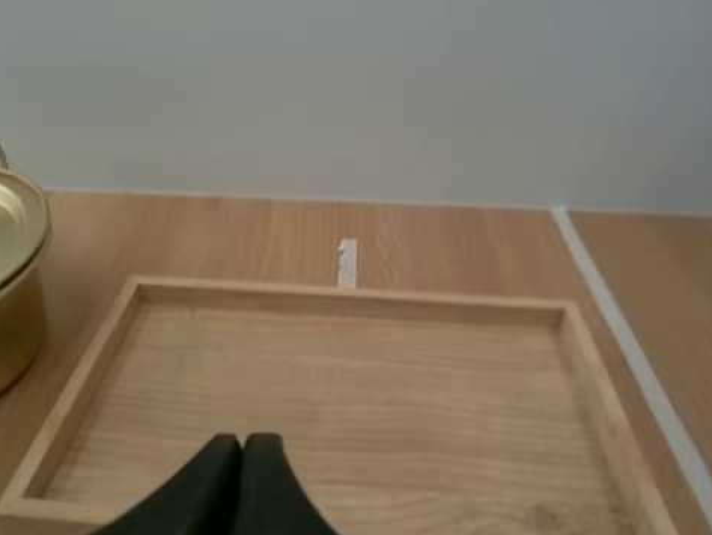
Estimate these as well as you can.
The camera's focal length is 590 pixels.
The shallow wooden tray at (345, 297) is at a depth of 0.34 meters.
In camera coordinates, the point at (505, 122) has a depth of 0.44 meters.
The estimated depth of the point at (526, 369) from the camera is 0.31 meters.
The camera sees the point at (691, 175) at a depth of 0.46 meters.
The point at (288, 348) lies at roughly 0.32 meters from the camera.
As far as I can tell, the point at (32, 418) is 0.28 meters from the camera.
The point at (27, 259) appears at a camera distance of 0.27 meters.
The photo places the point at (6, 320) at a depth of 0.27 meters.
